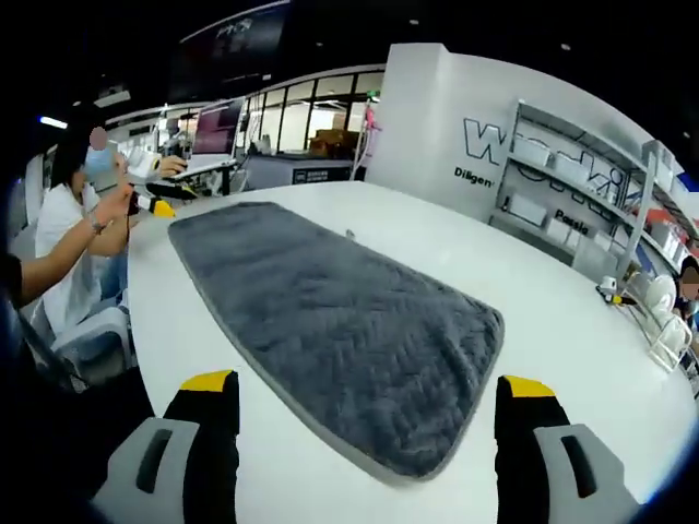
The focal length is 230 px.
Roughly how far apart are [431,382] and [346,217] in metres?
0.526

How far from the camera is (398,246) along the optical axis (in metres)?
0.529

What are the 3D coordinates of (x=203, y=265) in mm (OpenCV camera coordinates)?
(-268, -9, 328)

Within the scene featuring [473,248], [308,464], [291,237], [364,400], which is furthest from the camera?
[473,248]

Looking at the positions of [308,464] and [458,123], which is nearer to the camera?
[308,464]

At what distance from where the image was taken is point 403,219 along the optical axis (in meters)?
0.727

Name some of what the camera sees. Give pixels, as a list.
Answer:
- seated person (76,235)

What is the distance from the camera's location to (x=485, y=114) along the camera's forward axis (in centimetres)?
190.1

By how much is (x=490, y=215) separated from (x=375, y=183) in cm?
148.9

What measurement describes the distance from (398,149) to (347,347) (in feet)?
9.198

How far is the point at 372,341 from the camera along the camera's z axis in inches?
10.24

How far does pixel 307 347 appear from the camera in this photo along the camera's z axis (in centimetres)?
23.6

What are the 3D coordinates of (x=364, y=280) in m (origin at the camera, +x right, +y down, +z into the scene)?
(0.005, 0.014, 0.368)

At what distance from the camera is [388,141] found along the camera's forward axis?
2520 millimetres

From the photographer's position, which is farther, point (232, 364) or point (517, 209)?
point (517, 209)

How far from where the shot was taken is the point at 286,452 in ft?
0.453

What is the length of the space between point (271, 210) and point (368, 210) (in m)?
0.322

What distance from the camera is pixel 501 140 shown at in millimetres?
1924
